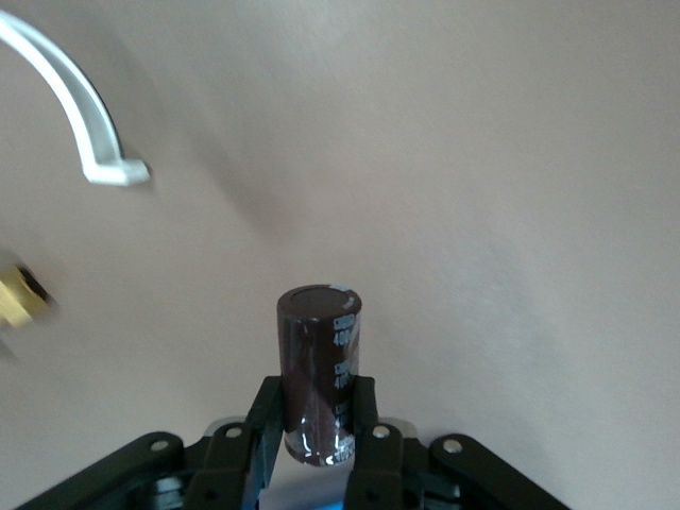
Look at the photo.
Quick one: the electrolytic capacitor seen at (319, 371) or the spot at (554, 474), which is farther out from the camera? The spot at (554, 474)
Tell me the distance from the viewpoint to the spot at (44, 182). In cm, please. 26.5 cm
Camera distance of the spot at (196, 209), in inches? 10.5 in
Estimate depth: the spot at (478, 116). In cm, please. 24.1 cm
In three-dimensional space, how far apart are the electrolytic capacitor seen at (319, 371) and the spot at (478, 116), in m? 0.181 m
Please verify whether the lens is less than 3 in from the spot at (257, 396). Nope
